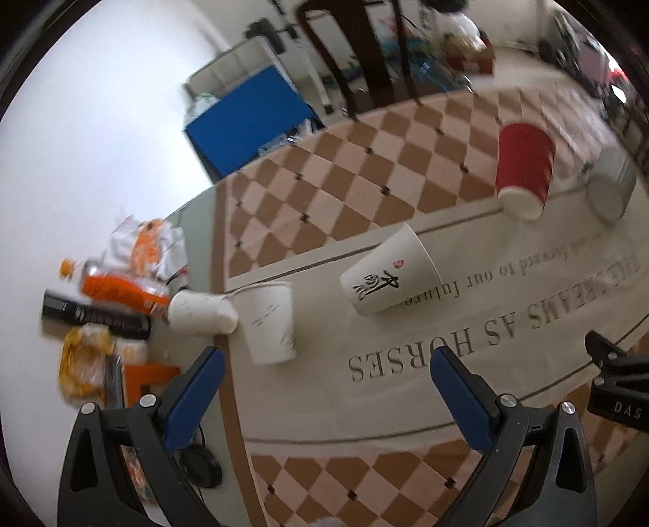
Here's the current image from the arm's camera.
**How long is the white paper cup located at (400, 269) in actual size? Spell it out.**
eighty-eight millimetres

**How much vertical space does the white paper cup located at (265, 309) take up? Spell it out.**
sixty-seven millimetres

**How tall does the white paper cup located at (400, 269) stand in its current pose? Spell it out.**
seventy-one millimetres

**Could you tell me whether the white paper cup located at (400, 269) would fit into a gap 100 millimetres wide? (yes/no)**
yes

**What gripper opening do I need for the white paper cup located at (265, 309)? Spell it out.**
sixty-three millimetres

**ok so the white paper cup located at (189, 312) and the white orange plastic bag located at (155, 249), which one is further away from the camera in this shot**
the white orange plastic bag

